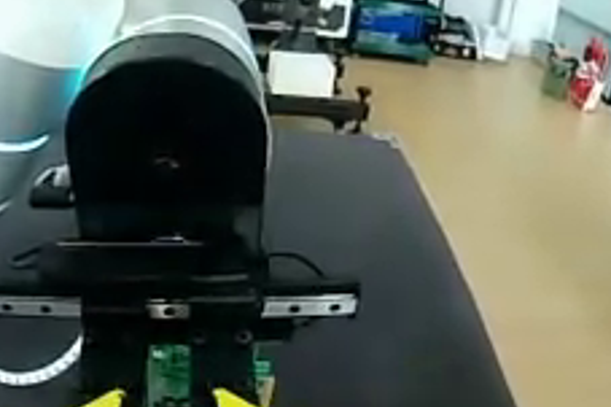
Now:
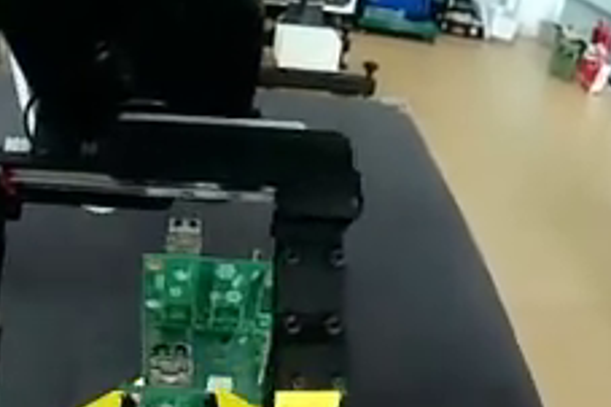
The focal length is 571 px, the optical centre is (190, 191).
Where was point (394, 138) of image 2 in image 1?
[386, 172]
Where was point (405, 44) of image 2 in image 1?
[398, 67]
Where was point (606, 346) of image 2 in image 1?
[601, 362]
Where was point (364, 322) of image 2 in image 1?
[354, 351]
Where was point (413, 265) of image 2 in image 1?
[401, 296]
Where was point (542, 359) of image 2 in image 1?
[536, 378]
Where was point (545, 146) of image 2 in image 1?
[537, 166]
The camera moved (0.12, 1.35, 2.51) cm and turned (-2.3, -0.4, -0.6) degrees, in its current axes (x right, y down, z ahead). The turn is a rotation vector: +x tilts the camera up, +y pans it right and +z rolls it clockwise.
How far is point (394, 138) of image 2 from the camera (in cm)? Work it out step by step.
Match in image 1: (386, 172)
Lens distortion: too large to triangulate
Depth by eye ≈ 69.3 cm
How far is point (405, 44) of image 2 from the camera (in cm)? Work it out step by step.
Match in image 1: (398, 67)
Lens distortion: too large to triangulate
Depth by eye ≈ 359.2 cm
